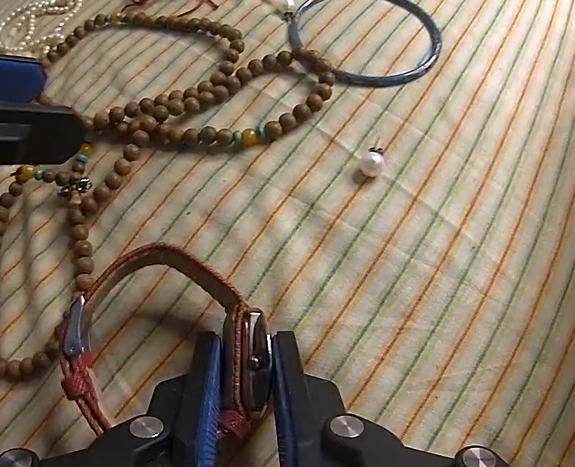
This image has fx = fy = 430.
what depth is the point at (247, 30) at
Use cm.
The point at (247, 30) sits about 18.5 centimetres away.
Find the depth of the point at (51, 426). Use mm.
Estimated at 120 millimetres.
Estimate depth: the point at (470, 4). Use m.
Looks like 0.190 metres.
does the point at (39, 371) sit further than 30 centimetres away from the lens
No
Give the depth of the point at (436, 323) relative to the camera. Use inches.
Its depth is about 5.1 inches.
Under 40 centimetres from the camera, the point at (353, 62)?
Yes
